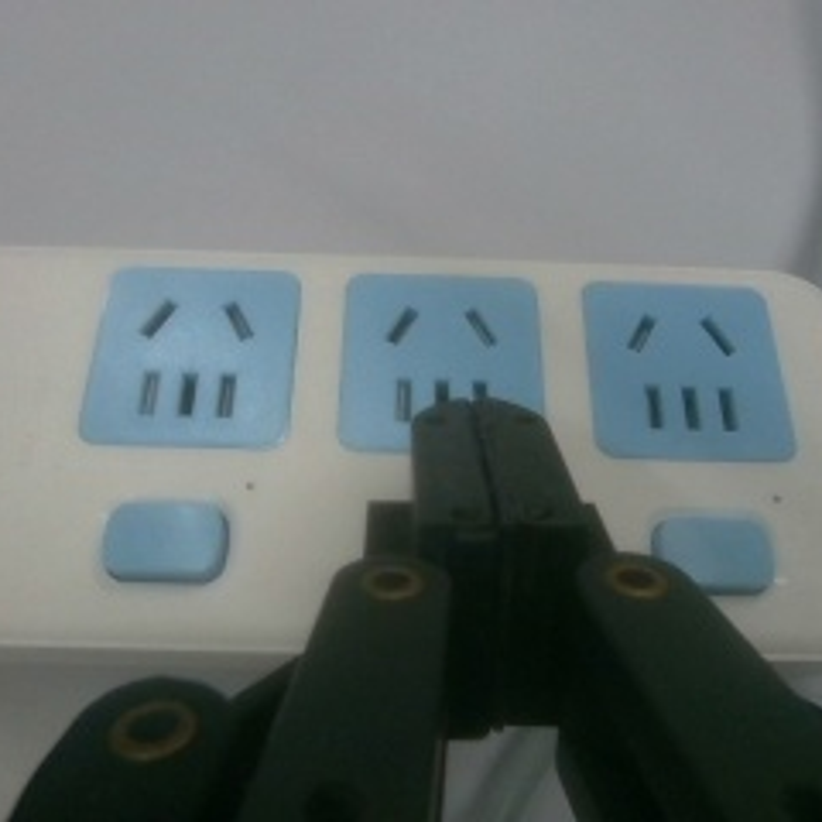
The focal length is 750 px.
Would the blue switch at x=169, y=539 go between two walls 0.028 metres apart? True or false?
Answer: true
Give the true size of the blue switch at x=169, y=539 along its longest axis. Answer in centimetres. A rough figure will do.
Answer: About 2 centimetres, I think.
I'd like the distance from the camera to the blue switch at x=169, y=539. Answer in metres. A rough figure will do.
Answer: Looks like 0.11 metres.
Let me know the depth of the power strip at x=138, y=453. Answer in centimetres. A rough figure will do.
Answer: 12 centimetres or so.
